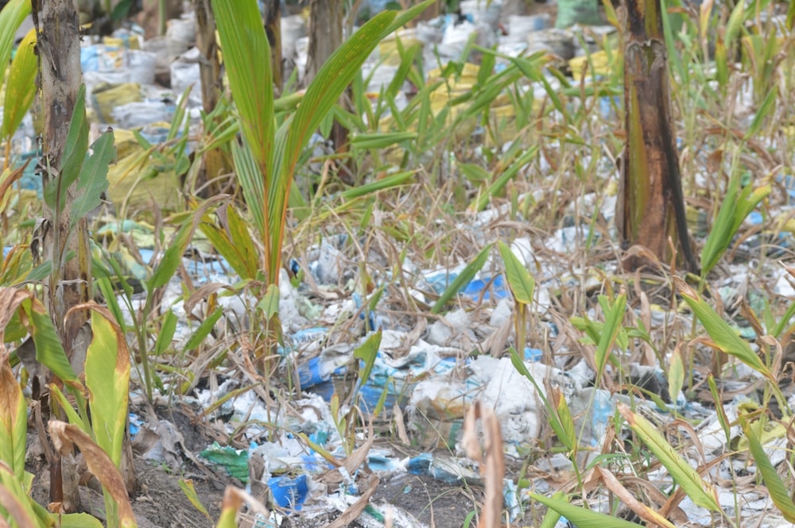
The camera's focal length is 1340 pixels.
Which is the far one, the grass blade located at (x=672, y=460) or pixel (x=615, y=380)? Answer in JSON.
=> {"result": "pixel (x=615, y=380)"}
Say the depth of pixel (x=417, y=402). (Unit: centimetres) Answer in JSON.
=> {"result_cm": 305}
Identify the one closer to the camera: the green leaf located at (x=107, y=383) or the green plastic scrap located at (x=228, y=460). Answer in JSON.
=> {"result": "green leaf"}
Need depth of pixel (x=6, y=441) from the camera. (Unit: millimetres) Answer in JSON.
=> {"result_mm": 2091}
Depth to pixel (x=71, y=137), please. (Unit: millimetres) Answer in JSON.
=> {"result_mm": 2305}
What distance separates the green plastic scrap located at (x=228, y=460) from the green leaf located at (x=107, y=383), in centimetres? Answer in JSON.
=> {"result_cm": 67}
